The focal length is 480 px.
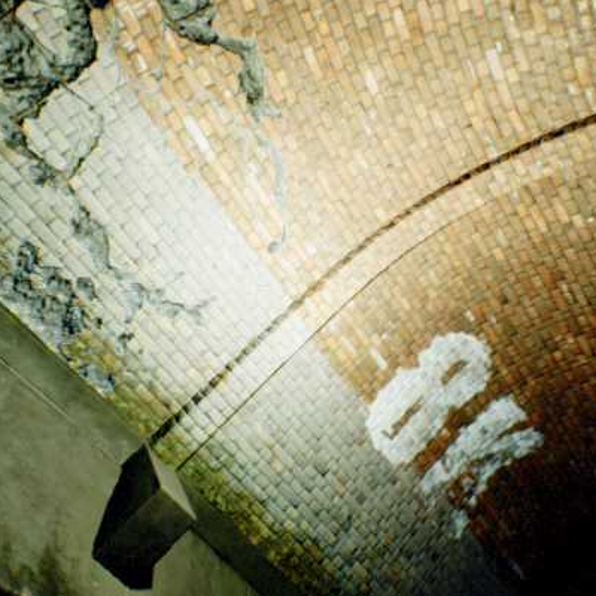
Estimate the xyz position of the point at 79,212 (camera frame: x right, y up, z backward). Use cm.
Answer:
(-152, 61, -332)

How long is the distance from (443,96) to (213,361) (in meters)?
2.96

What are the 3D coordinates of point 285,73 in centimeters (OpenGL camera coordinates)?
(-10, 181, -369)

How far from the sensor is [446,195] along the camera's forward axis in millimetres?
4158

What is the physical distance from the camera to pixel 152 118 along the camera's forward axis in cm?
336

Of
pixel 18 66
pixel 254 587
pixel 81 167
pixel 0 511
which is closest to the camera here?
pixel 0 511

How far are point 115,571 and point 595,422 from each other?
5.08 m

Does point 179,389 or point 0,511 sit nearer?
point 0,511

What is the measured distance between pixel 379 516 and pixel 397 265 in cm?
255

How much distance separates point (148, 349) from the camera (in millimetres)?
3842

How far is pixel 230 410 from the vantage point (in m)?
4.00

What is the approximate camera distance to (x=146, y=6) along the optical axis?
9.90 ft

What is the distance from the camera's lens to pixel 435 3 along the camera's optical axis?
343 cm

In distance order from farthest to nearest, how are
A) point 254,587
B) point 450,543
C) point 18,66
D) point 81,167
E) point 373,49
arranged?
point 450,543
point 254,587
point 373,49
point 81,167
point 18,66

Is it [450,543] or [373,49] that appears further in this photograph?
[450,543]

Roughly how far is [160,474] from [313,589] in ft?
7.81

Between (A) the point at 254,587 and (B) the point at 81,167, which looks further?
(A) the point at 254,587

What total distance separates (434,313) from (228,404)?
2.26m

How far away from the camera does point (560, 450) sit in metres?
5.68

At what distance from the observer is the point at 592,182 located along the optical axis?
3.93 meters

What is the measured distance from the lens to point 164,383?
3943mm

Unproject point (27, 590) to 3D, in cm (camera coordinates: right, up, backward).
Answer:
(-124, -134, -234)

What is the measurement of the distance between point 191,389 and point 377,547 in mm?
2642
